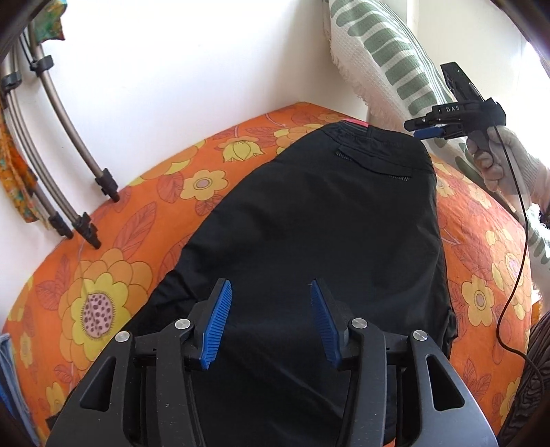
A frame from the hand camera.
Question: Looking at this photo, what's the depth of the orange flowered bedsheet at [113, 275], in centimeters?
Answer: 18.7 centimeters

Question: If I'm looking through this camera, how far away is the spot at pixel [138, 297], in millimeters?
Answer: 174 millimeters

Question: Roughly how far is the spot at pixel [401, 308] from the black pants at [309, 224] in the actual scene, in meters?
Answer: 0.122 meters

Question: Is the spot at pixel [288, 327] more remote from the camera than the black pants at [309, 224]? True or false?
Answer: false

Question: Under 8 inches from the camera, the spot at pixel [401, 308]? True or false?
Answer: true

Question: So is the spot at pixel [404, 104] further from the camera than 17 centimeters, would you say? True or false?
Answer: true

